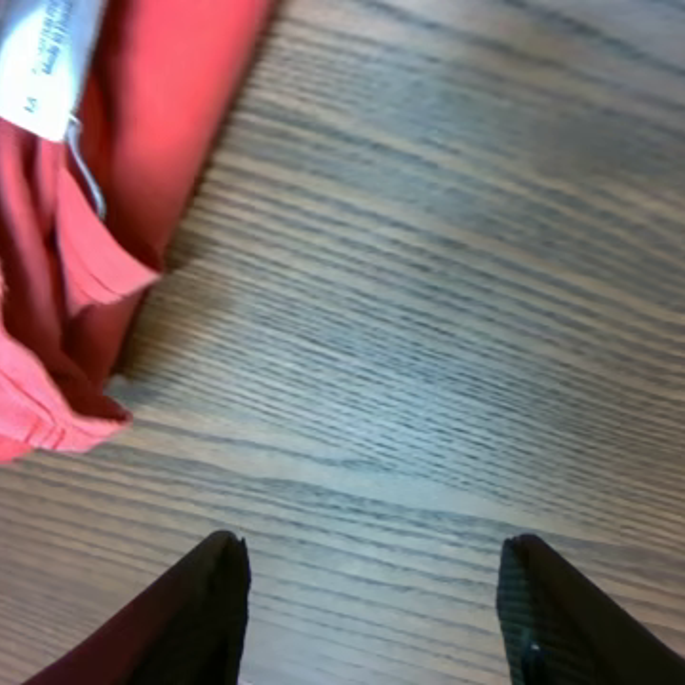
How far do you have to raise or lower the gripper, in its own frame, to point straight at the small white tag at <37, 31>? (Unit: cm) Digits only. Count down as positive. -7.7
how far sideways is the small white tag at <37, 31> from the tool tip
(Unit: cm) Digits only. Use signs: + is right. -7.1
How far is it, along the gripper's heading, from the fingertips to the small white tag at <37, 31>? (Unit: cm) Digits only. 7.2
